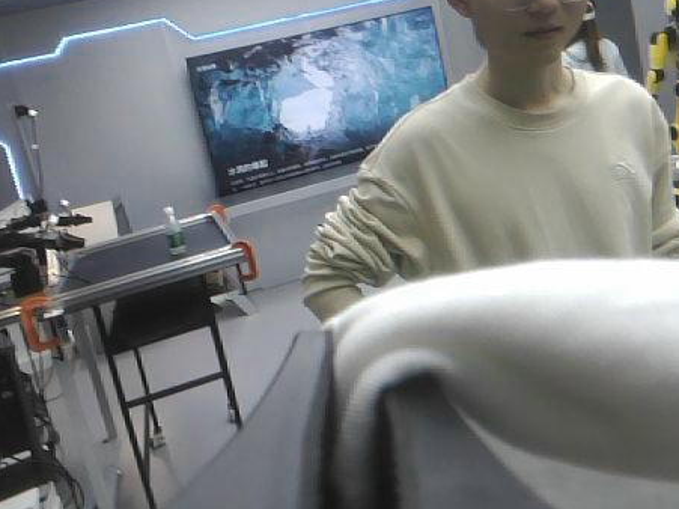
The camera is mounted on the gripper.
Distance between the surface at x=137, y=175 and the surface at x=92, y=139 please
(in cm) About 37.7 centimetres, straight-line.
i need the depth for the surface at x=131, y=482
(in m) Somewhere near 3.578 metres.
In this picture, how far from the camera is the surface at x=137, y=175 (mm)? Around 5052 millimetres.
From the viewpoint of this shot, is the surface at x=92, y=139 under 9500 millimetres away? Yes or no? Yes.
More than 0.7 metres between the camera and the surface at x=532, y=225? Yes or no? Yes.
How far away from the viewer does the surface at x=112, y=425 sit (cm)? The depth is 380.3 centimetres.
